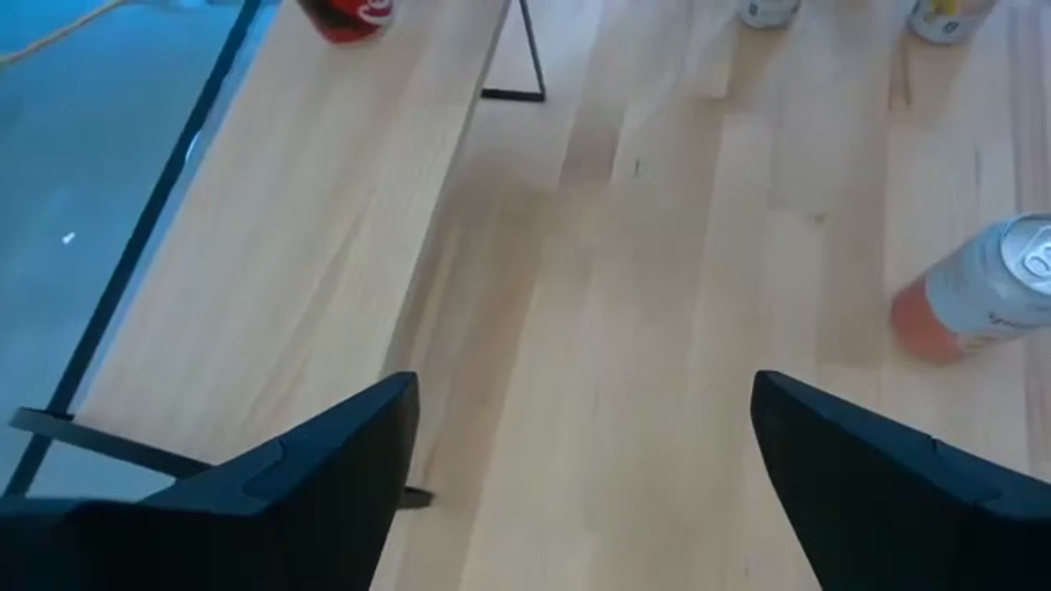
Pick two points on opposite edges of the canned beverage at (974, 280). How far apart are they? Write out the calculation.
Actual size ≈ 6.5 cm
Edges: (962, 246), (997, 341)
Apparent size = √((997 - 962)² + (341 - 246)²) = 101 px
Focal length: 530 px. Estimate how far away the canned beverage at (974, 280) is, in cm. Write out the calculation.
Distance from the camera = focal length × actual size / apparent size = 530 × 6.5 / 101 = 34.1 cm
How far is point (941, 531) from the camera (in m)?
0.061
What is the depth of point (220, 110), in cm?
178.7
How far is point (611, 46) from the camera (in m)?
0.552
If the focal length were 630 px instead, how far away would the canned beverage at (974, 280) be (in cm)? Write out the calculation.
Distance from the camera = focal length × actual size / apparent size = 630 × 6.5 / 101 = 40.5 cm
